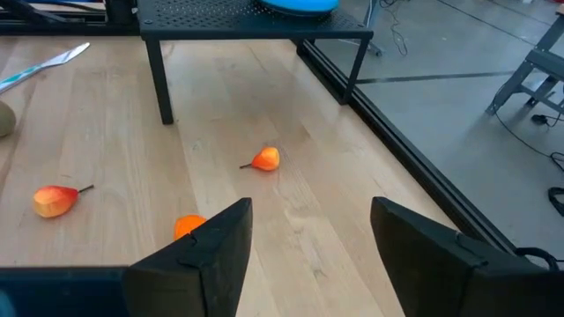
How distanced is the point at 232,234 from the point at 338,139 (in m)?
0.392

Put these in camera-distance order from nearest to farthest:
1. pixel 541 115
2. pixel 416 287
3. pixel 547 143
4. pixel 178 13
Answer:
pixel 416 287 < pixel 178 13 < pixel 547 143 < pixel 541 115

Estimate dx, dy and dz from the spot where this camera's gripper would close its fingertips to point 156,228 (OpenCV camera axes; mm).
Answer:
(-143, 53, 187)

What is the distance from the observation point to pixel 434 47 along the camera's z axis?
3377mm

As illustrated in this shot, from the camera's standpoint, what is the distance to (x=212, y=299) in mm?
65

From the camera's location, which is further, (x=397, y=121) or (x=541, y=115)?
(x=541, y=115)

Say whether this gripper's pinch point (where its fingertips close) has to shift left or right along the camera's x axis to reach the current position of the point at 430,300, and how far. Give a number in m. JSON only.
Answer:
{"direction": "right", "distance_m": 0.026}

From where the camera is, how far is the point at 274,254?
0.297m

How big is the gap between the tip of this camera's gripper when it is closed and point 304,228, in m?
0.224

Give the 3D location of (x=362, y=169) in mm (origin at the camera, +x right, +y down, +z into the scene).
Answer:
(115, 13, 410)

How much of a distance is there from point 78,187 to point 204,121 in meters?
0.182

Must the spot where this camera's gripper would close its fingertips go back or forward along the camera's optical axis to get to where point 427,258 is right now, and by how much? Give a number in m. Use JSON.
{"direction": "back", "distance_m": 0.039}

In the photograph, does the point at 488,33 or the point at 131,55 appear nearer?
the point at 131,55

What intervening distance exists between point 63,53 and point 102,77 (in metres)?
0.110

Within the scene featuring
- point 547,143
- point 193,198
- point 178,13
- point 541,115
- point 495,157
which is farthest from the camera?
point 541,115

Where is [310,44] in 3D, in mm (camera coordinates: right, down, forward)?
(62, -263, 644)

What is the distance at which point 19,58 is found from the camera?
0.470m

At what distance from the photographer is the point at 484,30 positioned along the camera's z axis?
4130 millimetres

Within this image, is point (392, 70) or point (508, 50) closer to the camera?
point (392, 70)

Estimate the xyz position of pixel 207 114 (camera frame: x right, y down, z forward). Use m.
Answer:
(-0.119, -0.072, 0.445)

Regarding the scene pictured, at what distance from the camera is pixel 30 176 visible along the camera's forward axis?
1.036ft

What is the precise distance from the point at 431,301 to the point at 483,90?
133.29 inches

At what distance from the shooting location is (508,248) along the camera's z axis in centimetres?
33.2

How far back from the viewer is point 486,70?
311.2 centimetres

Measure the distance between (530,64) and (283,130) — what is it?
2.615 meters

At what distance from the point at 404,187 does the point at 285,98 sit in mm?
252

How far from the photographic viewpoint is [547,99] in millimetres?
2146
